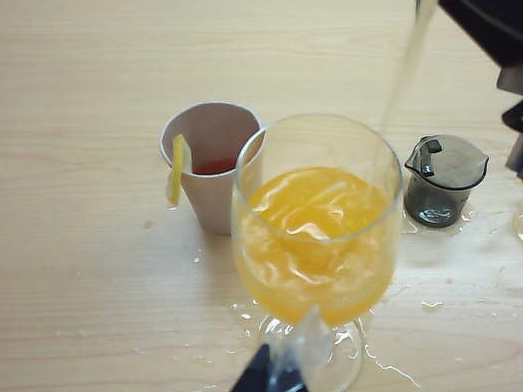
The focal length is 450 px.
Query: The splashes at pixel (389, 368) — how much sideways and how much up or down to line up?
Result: right: 5.8 centimetres; down: 19.2 centimetres
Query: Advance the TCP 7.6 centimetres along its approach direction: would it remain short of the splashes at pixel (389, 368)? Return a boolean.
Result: true
